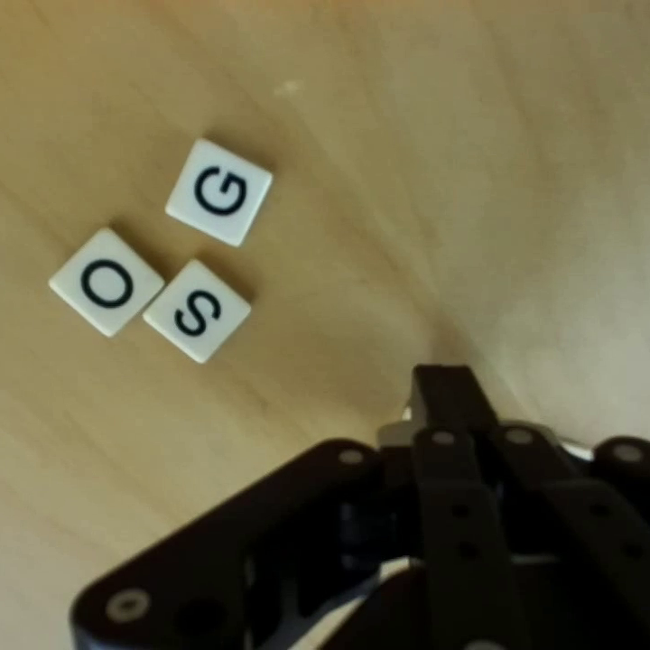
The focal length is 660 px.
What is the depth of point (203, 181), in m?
0.148
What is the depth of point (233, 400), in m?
0.168
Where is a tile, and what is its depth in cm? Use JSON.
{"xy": [104, 281], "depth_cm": 15.0}
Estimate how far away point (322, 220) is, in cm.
16.0
